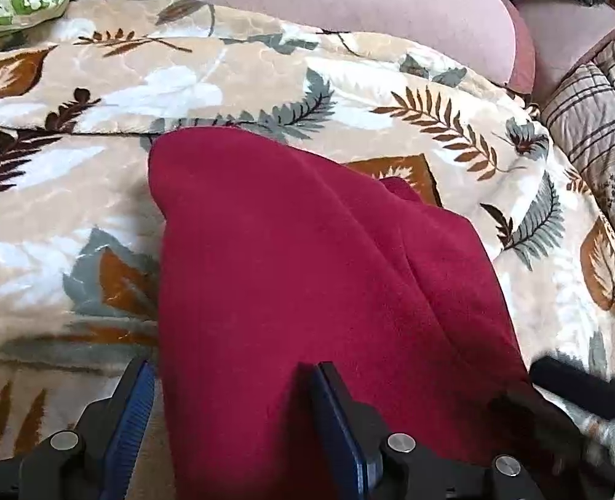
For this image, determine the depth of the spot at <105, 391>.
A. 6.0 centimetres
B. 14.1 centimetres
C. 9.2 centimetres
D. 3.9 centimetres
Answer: B
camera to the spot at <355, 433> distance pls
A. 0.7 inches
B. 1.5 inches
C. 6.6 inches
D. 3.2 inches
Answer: D
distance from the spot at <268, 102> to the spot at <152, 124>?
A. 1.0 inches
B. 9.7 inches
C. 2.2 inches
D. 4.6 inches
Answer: D
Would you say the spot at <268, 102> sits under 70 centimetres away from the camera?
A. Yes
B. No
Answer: A
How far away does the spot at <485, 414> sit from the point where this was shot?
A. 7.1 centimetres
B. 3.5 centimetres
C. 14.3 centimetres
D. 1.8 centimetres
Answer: C
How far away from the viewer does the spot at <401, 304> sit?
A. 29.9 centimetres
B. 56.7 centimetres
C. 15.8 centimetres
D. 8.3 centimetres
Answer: C
